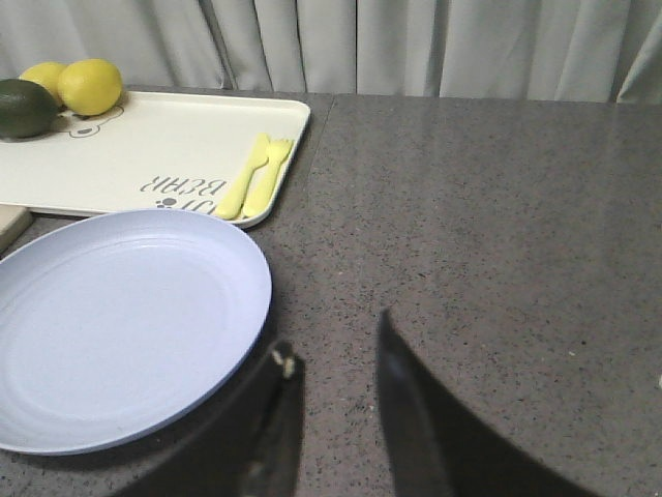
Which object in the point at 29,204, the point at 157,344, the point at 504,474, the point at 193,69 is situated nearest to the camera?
the point at 504,474

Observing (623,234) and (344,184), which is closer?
(623,234)

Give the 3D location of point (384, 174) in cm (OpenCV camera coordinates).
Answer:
(6.0, -6.6, 54.3)

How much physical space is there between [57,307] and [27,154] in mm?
271

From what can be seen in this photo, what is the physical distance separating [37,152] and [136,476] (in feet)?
1.418

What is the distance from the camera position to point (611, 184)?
518mm

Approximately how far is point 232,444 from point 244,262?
34.0cm

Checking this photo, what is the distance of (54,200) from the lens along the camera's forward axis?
0.514m

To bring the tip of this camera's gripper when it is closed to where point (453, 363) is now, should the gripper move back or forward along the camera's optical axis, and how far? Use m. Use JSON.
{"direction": "forward", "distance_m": 0.237}

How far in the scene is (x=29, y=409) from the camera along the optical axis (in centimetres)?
33.0

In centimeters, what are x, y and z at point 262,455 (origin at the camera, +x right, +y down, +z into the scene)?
(-0.9, 3.0, 7.1)

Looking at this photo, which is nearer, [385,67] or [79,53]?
[385,67]

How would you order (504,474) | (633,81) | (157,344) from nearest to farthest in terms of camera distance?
(504,474) < (157,344) < (633,81)

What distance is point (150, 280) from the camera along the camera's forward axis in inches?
16.56

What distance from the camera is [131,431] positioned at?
0.289m

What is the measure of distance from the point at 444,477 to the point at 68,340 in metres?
0.376

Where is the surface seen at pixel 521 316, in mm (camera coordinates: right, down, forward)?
(146, 60, 385)

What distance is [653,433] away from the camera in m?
0.311

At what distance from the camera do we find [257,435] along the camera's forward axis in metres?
0.076

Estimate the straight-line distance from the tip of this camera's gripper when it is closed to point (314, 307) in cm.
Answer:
28.3

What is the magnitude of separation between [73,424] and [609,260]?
0.421m

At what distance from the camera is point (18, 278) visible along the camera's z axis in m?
0.406

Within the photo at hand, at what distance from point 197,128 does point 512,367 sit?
45.3 cm

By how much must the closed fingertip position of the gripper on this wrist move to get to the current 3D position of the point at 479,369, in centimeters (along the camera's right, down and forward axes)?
(10.1, 5.8, 23.3)

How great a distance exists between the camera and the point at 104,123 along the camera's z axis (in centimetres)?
64.0

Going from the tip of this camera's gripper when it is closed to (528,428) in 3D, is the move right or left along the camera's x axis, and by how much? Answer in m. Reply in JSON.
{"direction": "right", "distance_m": 0.120}

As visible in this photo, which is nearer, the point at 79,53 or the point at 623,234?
the point at 623,234
